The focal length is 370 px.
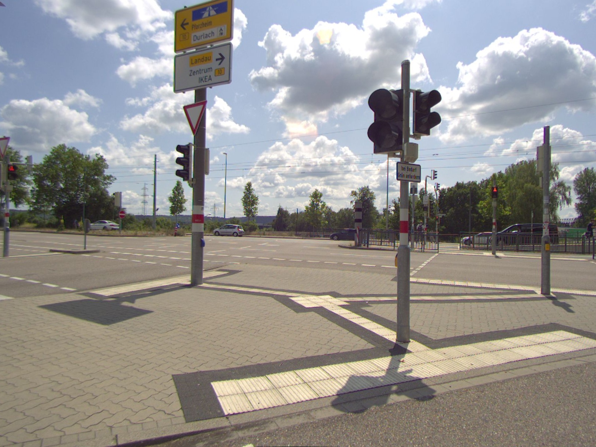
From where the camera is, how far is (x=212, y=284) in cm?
830

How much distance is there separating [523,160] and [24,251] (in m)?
75.5

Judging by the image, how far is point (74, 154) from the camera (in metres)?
64.2

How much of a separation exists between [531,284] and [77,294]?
1018 centimetres

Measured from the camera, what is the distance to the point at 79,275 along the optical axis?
9028mm

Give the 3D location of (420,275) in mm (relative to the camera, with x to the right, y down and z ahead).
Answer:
(3400, 1396, 10163)

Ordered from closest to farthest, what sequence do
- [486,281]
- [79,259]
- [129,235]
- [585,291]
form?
[585,291], [486,281], [79,259], [129,235]

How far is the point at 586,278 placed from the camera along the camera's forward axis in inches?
388

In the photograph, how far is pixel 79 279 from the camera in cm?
854

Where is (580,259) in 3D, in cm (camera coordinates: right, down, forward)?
(1168, 141, 1516)

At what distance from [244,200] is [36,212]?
42.9 m

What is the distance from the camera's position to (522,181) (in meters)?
66.0

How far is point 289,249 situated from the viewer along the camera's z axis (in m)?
17.7

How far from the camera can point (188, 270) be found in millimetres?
10686

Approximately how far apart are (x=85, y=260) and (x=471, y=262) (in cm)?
1326

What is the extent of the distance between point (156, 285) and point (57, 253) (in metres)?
8.37

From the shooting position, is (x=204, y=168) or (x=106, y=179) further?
(x=106, y=179)

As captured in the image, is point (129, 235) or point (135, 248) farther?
point (129, 235)

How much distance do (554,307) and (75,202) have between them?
7447 cm

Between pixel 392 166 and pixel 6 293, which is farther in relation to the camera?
pixel 6 293

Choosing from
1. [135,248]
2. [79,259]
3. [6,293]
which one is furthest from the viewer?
[135,248]

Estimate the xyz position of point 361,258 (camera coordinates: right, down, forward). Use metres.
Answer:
(2.41, 1.28, 14.00)

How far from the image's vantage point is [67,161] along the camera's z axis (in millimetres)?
62874
